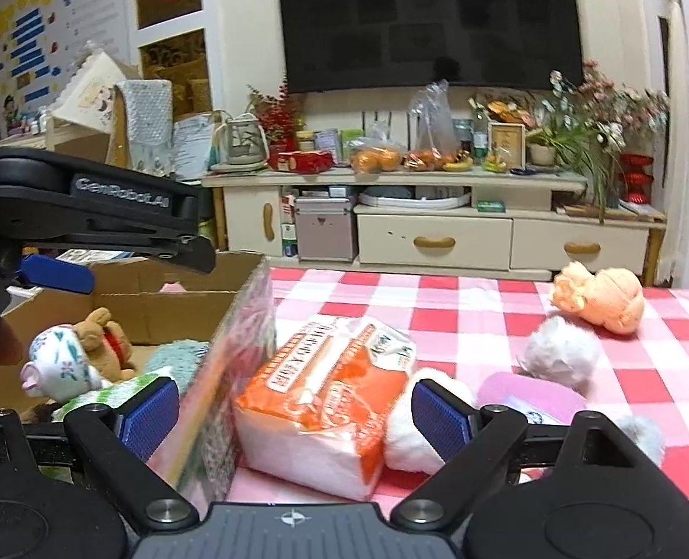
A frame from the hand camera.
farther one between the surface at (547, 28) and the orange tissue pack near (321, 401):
The surface at (547, 28)
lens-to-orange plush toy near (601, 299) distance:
37.7 centimetres
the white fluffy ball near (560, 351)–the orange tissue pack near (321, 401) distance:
18.5 centimetres
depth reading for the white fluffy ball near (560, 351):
29.7 centimetres
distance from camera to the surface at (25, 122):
204.4 centimetres
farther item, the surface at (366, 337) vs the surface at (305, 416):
The surface at (366, 337)
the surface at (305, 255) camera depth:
149.7 centimetres
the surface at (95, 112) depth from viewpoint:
130.0 centimetres
